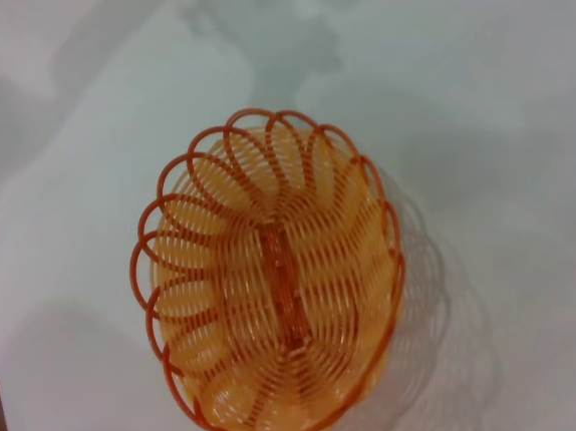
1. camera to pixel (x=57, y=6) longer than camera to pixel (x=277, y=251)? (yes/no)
yes
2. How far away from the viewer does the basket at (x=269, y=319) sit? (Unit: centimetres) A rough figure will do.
32
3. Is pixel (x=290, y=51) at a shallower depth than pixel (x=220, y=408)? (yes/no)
no
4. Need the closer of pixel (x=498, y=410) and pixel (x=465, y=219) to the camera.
pixel (x=498, y=410)
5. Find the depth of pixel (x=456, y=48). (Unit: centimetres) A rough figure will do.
41
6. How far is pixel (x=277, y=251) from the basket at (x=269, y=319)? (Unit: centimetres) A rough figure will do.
4
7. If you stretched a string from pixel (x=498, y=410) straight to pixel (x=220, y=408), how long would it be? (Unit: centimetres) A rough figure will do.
13
